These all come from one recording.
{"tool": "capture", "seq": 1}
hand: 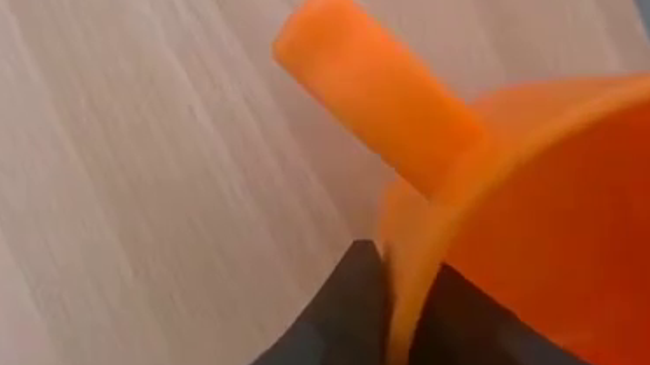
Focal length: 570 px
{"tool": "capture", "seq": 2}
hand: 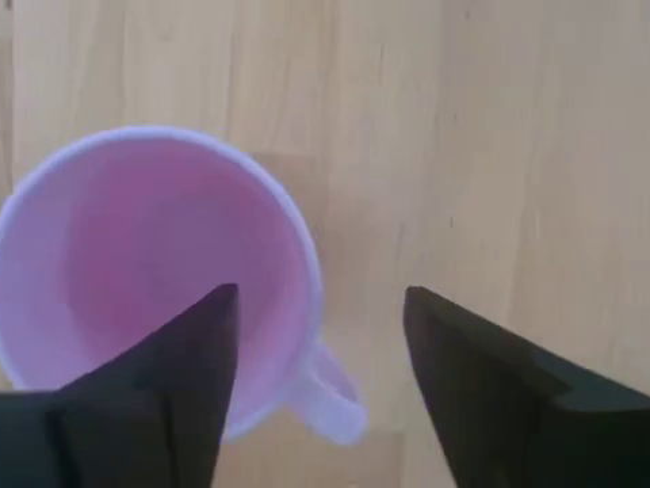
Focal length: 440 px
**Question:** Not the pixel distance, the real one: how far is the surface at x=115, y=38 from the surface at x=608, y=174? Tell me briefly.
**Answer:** Somewhere around 23.3cm.

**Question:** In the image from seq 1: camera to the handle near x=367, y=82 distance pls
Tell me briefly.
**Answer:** About 8.5cm.

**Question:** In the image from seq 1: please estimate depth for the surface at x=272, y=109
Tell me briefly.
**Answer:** 15.1cm.

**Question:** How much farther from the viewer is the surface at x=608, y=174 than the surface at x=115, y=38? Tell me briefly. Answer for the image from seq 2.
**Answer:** It's 4.1cm deeper.

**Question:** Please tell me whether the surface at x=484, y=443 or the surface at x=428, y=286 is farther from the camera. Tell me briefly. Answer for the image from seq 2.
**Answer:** It would be the surface at x=428, y=286.

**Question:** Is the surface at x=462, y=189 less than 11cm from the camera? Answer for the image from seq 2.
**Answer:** No.

